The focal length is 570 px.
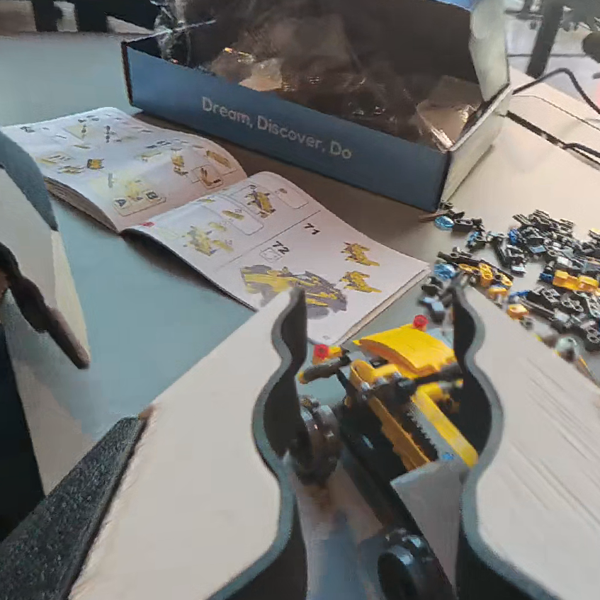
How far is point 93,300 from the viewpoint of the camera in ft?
1.191

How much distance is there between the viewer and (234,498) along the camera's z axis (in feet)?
0.256

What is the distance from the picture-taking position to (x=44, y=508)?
0.080 metres

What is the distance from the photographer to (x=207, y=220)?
41.8 centimetres

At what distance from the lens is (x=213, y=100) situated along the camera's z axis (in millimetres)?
545

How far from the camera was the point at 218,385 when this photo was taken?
10.2 centimetres

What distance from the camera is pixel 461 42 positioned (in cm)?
45.8

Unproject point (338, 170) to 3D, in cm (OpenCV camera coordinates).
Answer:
(3.8, -11.1, 51.5)

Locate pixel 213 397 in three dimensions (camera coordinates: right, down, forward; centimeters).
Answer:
(-1.4, 1.7, 9.9)

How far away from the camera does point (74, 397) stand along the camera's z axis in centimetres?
29.9

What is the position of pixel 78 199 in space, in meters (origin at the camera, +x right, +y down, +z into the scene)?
(-0.153, -0.068, 0.442)

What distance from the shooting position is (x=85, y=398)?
298 millimetres
